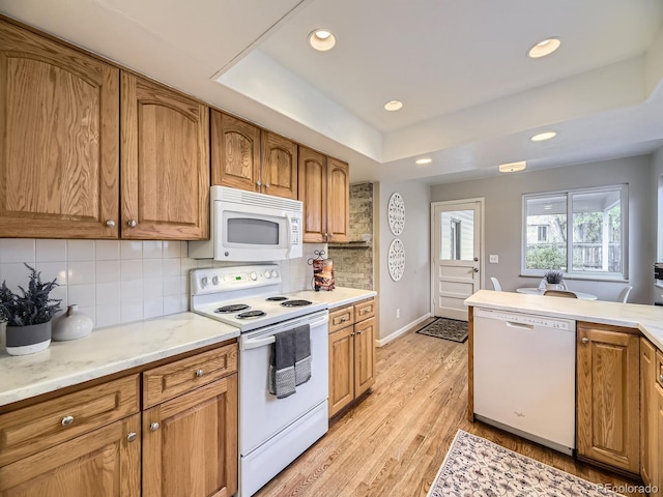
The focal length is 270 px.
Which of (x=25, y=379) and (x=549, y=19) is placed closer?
(x=25, y=379)

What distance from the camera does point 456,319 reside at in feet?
16.3

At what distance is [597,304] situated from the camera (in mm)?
1964

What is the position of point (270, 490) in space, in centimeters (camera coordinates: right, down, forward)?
(-34, 137, 154)

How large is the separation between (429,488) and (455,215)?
4.37 metres

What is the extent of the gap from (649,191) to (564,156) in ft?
3.54

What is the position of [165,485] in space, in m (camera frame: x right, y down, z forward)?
(-0.72, 1.03, 1.18)

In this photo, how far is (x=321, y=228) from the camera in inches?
99.1

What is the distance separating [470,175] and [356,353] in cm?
375

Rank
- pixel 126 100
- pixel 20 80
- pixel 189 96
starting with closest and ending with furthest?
pixel 20 80
pixel 126 100
pixel 189 96

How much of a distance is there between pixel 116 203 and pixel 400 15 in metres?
1.67

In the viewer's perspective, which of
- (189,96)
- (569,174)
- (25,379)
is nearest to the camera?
(25,379)

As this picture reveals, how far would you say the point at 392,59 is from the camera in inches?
66.1

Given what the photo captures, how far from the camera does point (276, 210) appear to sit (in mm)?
2010

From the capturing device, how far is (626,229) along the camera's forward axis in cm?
365

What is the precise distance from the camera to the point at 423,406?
236 cm

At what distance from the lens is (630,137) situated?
82.7 inches

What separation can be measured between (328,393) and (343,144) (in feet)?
6.48

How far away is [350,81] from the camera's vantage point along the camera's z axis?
190 cm

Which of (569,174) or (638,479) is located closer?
(638,479)

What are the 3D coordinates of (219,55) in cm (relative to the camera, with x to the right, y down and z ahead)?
(-53, -91, 127)

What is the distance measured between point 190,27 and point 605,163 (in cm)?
514

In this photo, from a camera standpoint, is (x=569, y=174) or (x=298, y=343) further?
(x=569, y=174)
